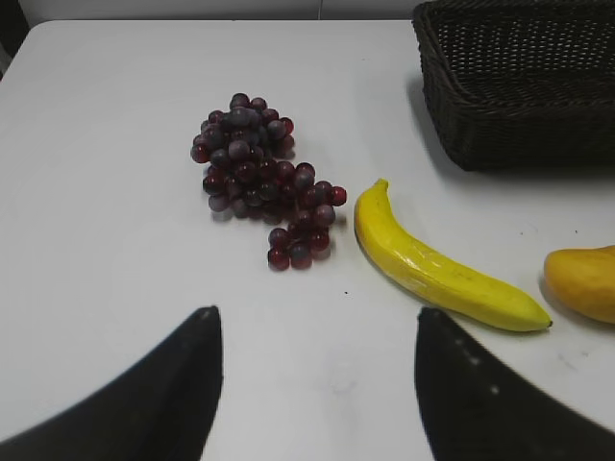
**Question:** The banana at (432, 270) closer than 5 inches to the fingertips? Answer yes or no.
**Answer:** no

**Question:** Would moving the gripper 5 inches in its pointing direction leave it still before the grape at (260, 173)? Answer yes or no.
**Answer:** yes

